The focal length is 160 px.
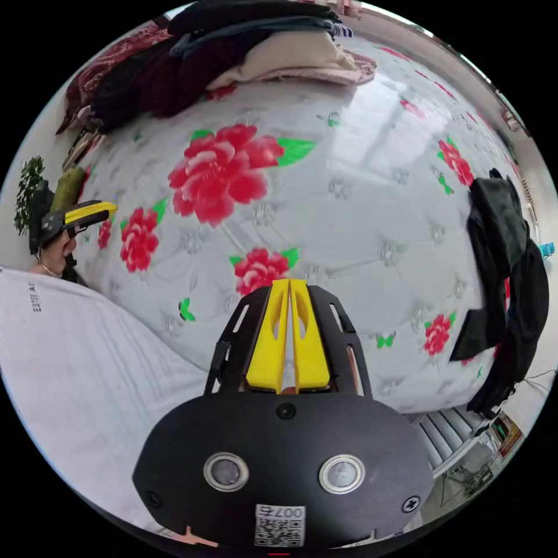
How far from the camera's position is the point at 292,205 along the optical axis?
0.769ft

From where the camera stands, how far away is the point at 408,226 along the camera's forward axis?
221 mm

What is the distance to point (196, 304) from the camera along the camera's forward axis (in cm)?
25.2

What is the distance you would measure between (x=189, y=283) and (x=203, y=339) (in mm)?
99

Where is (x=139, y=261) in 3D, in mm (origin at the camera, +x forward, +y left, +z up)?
(263, 291, 47)

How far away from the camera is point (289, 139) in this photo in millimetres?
229

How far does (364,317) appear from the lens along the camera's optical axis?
9.23 inches

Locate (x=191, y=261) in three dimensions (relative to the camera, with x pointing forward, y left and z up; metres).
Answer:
(0.251, 0.150, 0.038)

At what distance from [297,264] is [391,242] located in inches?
6.35

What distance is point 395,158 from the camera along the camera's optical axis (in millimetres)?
214

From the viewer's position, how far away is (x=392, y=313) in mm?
231

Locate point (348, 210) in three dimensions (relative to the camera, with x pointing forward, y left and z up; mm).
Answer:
(228, -107, 116)

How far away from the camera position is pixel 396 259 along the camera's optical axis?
8.89 inches

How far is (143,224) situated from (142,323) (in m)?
0.21

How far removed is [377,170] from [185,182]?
360 millimetres

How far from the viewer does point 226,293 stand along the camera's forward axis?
0.811ft

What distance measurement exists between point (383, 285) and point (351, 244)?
3.26 inches

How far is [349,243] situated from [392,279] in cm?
9.5
